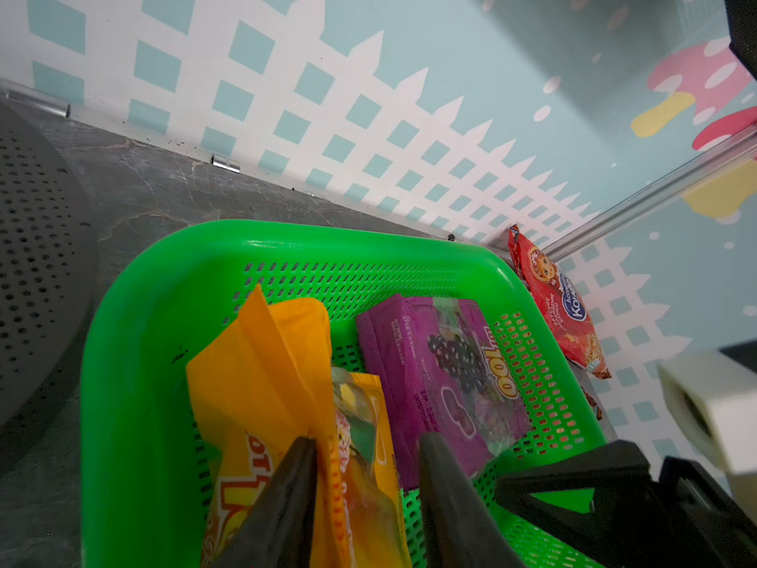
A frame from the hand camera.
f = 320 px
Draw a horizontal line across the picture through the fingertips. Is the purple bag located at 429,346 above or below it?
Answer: above
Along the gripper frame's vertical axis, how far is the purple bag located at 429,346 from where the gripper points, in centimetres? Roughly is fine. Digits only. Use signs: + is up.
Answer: -8
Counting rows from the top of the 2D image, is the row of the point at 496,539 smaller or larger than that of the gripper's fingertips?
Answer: larger
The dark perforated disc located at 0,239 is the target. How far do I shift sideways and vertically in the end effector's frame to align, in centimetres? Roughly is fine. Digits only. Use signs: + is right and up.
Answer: [-15, 4]
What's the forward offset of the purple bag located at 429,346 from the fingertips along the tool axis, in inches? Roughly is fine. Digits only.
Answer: 6
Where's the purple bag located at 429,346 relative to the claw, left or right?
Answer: right
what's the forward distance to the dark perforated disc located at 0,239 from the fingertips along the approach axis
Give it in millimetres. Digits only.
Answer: 60
